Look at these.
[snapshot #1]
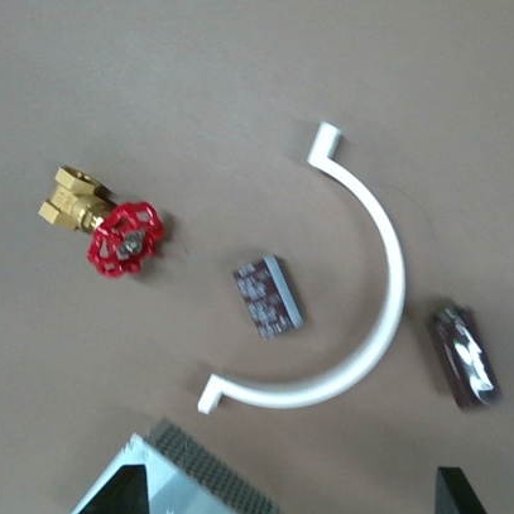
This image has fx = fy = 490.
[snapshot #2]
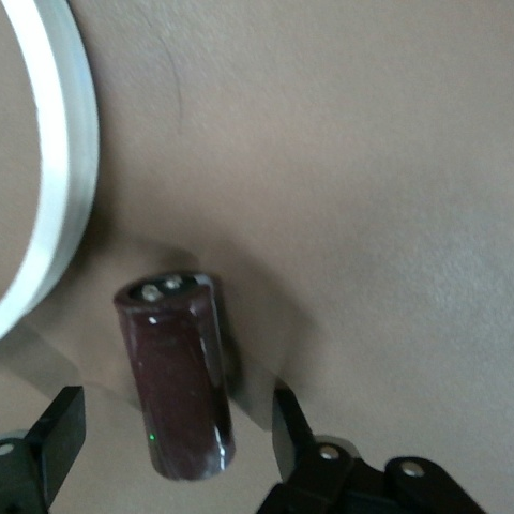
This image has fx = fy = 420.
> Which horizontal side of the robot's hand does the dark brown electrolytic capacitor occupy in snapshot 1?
right
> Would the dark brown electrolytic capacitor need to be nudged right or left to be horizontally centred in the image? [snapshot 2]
right
